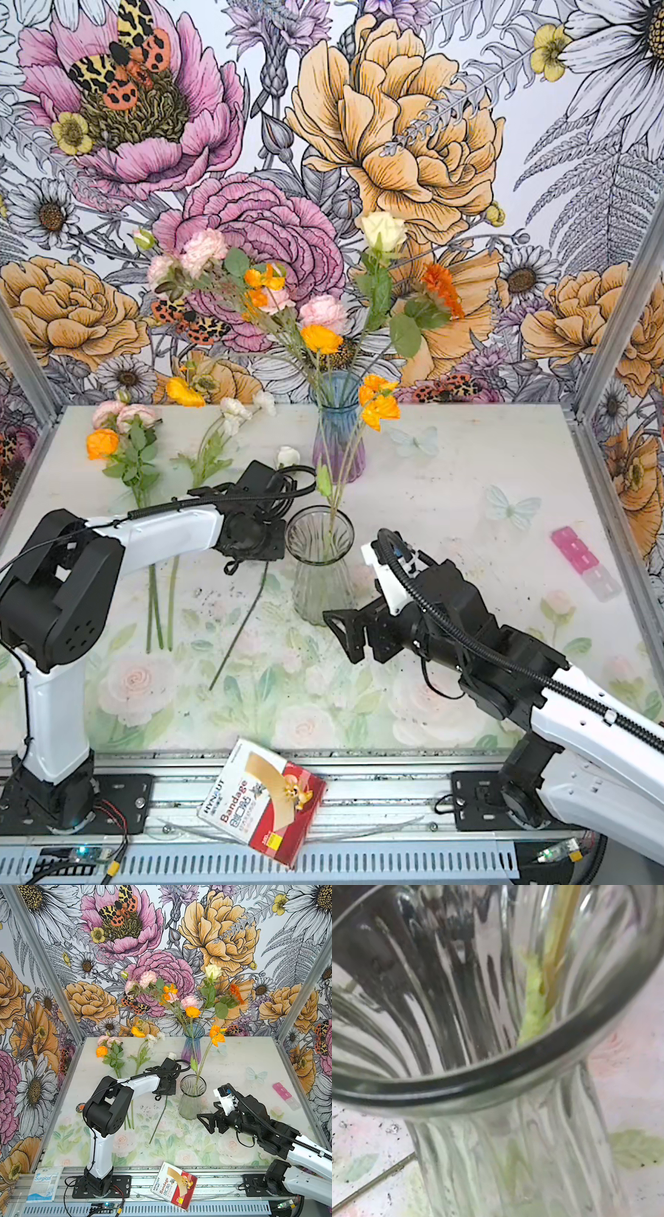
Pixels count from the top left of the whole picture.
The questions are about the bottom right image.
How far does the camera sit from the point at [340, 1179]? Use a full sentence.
The z-distance from the camera to the point at [340, 1179] is 12.8 in.
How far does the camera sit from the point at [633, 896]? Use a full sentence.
The z-distance from the camera to the point at [633, 896] is 4.4 in.
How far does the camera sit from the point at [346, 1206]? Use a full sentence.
The z-distance from the camera to the point at [346, 1206] is 12.2 in.
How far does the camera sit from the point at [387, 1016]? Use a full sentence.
The z-distance from the camera to the point at [387, 1016] is 5.6 in.
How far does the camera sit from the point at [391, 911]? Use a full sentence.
The z-distance from the camera to the point at [391, 911] is 5.6 in.
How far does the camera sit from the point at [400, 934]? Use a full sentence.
The z-distance from the camera to the point at [400, 934] is 5.7 in.
